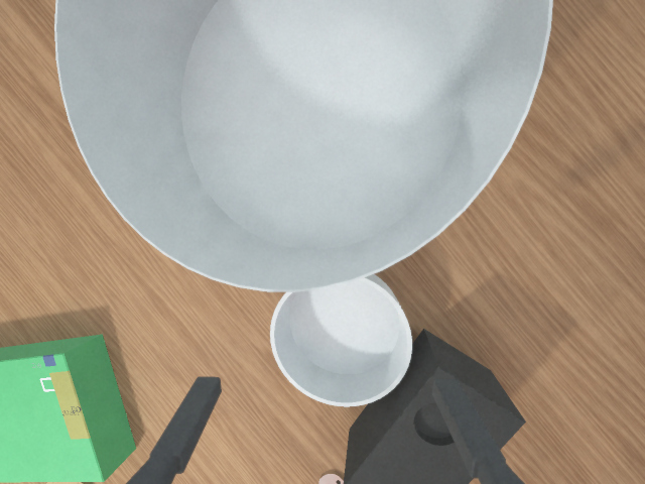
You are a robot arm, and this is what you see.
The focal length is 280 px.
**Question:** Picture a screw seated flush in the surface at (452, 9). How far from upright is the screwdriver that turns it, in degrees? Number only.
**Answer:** 82

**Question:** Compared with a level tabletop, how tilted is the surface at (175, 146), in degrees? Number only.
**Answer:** 83

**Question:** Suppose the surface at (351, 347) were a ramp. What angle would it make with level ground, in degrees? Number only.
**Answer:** 0

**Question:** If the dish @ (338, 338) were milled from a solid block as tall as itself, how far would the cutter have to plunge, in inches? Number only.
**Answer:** 1

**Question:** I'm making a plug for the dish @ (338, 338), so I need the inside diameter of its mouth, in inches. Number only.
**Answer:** 3

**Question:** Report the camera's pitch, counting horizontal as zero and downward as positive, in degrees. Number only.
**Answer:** 77

